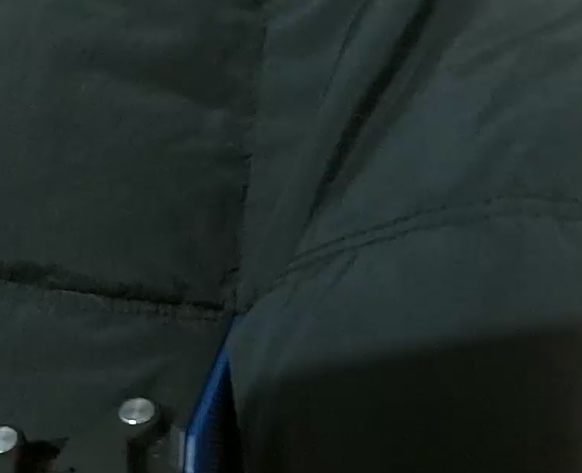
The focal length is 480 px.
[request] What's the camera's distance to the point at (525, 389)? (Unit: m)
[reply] 0.065 m.
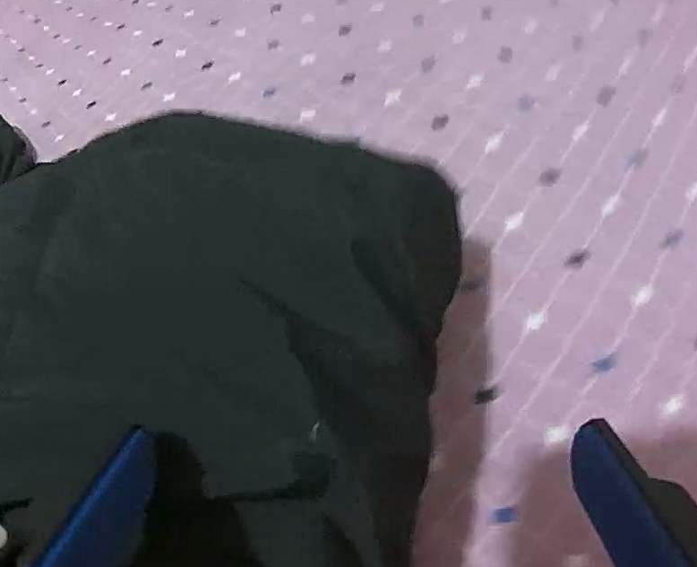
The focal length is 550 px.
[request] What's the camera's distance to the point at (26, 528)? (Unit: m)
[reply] 0.075 m.
